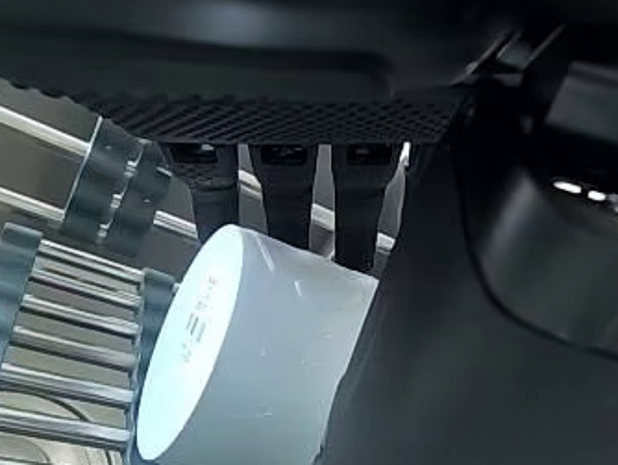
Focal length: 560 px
### Would point (354, 212) be more than 100 millimetres from the camera in this shot?
Yes

### Find the distance between point (117, 104) and the camera. Roughly is fine.
Around 80 millimetres.

### Checking: how far is point (195, 191) from my camera right now? Roughly is fine.
172 millimetres.

### Of point (404, 454) and point (267, 443), which has the smaller depth?
Point (404, 454) is the nearer one.

### What's the z-distance of point (611, 456) from the camera? Roughly is fine.
Point (611, 456) sits about 53 millimetres away.

### How far off is point (437, 397) from whoever took this picture? Roughly is fine.
It's about 54 millimetres away.

